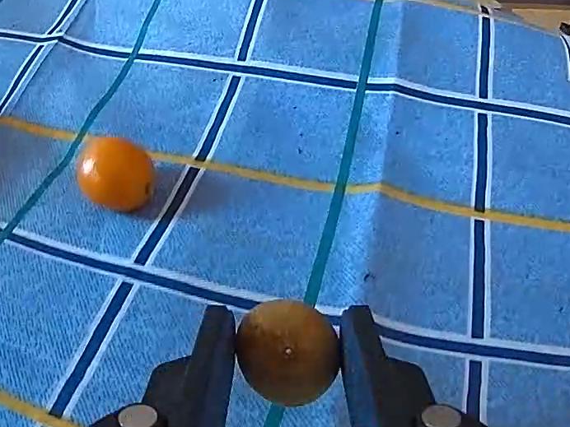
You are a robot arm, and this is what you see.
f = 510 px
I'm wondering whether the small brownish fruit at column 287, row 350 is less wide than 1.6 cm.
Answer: no
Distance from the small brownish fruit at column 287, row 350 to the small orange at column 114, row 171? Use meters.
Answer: 0.153 m
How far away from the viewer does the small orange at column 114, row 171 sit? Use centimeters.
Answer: 23.2 cm
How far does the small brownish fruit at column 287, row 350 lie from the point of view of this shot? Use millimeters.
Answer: 111 mm
